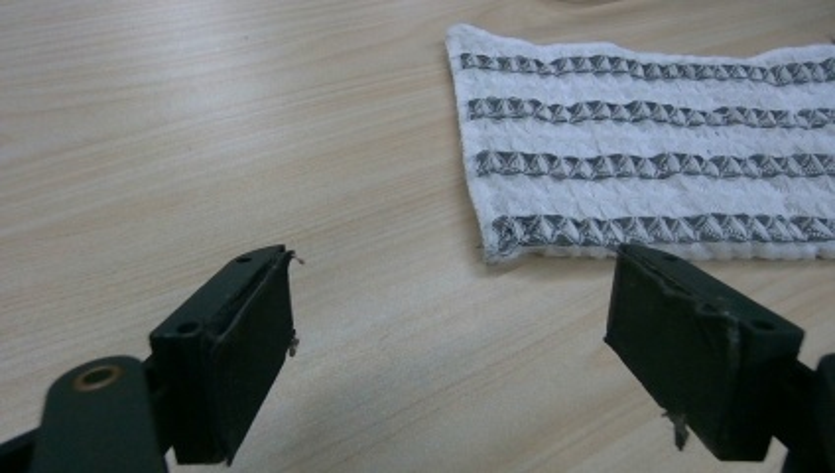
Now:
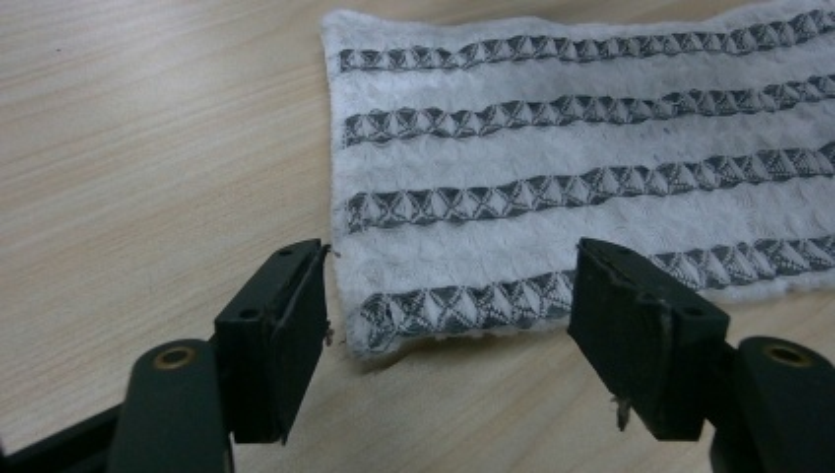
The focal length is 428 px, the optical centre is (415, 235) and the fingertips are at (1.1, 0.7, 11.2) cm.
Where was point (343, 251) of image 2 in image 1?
[475, 186]
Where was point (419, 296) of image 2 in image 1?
[535, 219]
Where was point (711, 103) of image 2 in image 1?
[754, 118]
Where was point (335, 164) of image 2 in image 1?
[463, 130]
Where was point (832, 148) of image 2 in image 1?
out of view
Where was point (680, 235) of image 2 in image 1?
[730, 205]
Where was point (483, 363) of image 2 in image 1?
[579, 276]
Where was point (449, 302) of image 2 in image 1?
[558, 225]
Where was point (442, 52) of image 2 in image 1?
[537, 62]
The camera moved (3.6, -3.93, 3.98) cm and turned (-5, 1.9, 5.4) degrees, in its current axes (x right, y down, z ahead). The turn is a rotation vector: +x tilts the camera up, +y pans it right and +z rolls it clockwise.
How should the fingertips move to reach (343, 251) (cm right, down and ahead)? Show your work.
Same point in image 1: (475, 186)
Lens distortion: small
With the camera's turn undone = (475, 186) rotated by (5, -1.9, -5.4) degrees = (455, 143)
Shift in x = 455 − 343 = 112 px
Pixels from centre = 455 − 415 = 40 px
Depth = (focal length × move right − pixels from centre × move ahead) / shift = (428 × 3.6 − 40 × 3.98) / 112 = (1540.8 − 159.2) / 112 = 1381.6 / 112 = 12.3 cm
Right of the camera = (x − centre x) × depth / focal length = (343 − 415) × 12.3 / 428 = -2.1 cm
Down from the camera = (y − centre y) × depth / focal length = (251 − 235) × 12.3 / 428 = 0.5 cm
From the fingertips = (right, down, depth) − fingertips = (-2.1, 0.5, 12.3) − (1.1, 0.7, 11.2) = (-3.2, -0.2, 1.1) cm
Between the fingers? maybe
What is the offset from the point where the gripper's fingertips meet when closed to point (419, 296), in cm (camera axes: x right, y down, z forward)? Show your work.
Same point in image 1: (535, 219)
Lens distortion: small
With the camera's turn undone = (535, 219) rotated by (5, -1.9, -5.4) degrees = (517, 171)
Shift in y = 171 − 296 = -125 px
Pixels from centre = 171 − 235 = -64 px
Depth = (focal length × move down − pixels from centre × move ahead) / shift = (428 × (-3.93) − (-64) × 3.98) / (-125) = (-1682.04 − (-254.72)) / (-125) = -1427.32 / (-125) = 11.4 cm
Right of the camera = (x − centre x) × depth / focal length = (419 − 415) × 11.4 / 428 = 0.1 cm
Down from the camera = (y − centre y) × depth / focal length = (296 − 235) × 11.4 / 428 = 1.6 cm
From the fingertips = (right, down, depth) − fingertips = (0.1, 1.6, 11.4) − (1.1, 0.7, 11.2) = (-1.0, 0.9, 0.2) cm
Between the fingers? yes
